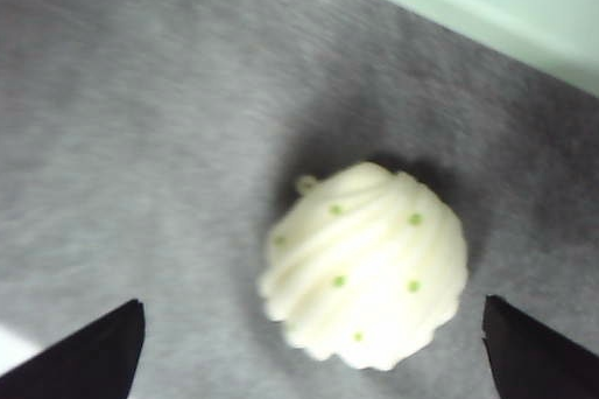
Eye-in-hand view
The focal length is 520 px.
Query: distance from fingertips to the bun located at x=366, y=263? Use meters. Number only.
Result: 0.021
